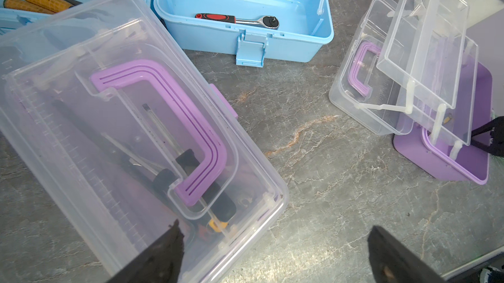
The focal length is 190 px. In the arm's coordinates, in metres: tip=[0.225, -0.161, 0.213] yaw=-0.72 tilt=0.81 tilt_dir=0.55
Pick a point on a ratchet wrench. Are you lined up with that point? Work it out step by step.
Ratchet wrench: pixel (268, 22)
Going straight down, the gripper lands at: (243, 218)
Offset right in the picture ~ 0.049 m
Offset up in the picture ~ 0.309 m
Picture right, in the arm's axes = (cos(yaw), sin(yaw)) = (cos(-0.72), sin(-0.72)) = (0.752, -0.659)
Picture up, in the arm's axes = (-sin(yaw), cos(yaw)) = (0.659, 0.752)
Move = offset right * picture right + offset up * picture up = 0.049 * (0.752, -0.659) + 0.309 * (0.659, 0.752) = (0.240, 0.200) m
New position = tip + move = (0.225, -0.161) + (0.240, 0.200) = (0.465, 0.039) m
Length of the move = sqrt(0.240**2 + 0.200**2) = 0.312 m
Lined up (within 0.02 m)? 0.312 >= 0.02, so no
